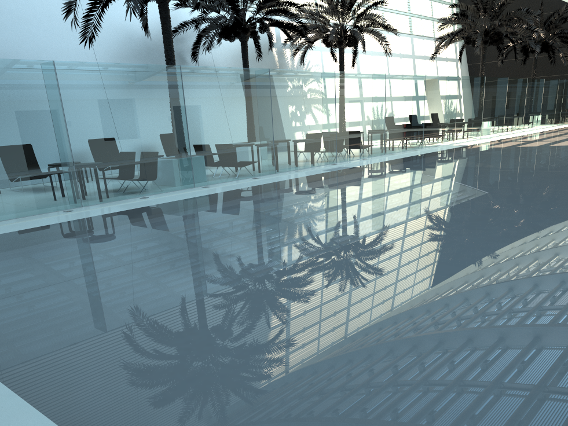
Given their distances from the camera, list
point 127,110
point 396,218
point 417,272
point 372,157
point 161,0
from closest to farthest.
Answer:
point 417,272, point 396,218, point 127,110, point 161,0, point 372,157

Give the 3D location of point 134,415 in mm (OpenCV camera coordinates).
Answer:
(-834, 1113, 2651)

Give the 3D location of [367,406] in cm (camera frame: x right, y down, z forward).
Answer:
(46, 105, 261)

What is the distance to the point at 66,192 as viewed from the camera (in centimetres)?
1001

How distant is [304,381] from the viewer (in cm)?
292

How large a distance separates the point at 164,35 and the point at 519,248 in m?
10.1

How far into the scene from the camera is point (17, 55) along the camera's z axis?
51.7 feet

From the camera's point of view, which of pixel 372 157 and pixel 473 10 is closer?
pixel 372 157

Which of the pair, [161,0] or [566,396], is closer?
[566,396]

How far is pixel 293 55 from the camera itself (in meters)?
24.8

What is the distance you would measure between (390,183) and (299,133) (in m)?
4.30

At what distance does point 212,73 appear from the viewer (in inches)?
494

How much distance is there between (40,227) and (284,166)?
745cm

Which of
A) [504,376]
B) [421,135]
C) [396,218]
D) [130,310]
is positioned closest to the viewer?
[504,376]

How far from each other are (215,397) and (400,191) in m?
7.97

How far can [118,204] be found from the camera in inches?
410

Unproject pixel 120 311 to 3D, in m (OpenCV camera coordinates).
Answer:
(-1.43, 0.85, 4.32)

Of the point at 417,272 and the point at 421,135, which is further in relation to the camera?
the point at 421,135

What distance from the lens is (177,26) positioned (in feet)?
66.2

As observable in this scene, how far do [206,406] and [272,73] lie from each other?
40.2ft

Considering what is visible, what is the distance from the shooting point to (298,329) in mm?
3723

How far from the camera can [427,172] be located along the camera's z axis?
12986 mm

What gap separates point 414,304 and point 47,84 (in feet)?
27.4
